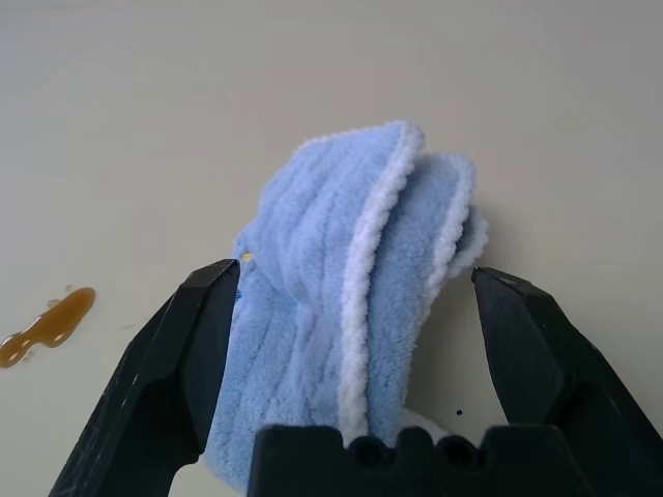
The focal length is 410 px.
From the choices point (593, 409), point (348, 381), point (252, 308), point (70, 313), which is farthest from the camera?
point (70, 313)

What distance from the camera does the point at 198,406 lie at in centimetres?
8.5

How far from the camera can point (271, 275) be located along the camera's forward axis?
0.534 feet

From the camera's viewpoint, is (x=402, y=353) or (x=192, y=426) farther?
(x=402, y=353)

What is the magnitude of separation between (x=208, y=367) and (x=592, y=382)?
0.078 meters

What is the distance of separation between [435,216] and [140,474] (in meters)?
0.110

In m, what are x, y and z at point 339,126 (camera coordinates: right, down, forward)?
(0.009, -0.078, 0.263)

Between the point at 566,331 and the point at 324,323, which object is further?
the point at 324,323

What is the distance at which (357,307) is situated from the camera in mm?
125

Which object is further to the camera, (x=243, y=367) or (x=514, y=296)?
(x=243, y=367)

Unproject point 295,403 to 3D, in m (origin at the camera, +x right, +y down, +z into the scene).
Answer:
(-0.010, 0.052, 0.137)

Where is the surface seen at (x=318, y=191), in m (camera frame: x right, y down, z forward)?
(-0.003, -0.022, 0.155)

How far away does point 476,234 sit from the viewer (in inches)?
6.01

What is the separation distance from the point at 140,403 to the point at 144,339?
1.5 centimetres

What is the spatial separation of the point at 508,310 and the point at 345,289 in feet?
0.155

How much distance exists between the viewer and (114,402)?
0.068 metres

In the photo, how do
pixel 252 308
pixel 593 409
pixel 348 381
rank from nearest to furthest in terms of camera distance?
pixel 593 409, pixel 348 381, pixel 252 308

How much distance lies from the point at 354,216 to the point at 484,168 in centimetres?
13.0

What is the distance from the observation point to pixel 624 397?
2.80 inches

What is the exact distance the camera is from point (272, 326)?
157 mm

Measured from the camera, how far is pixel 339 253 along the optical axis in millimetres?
136

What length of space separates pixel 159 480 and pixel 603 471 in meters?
0.080

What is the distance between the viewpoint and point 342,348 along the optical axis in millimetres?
125
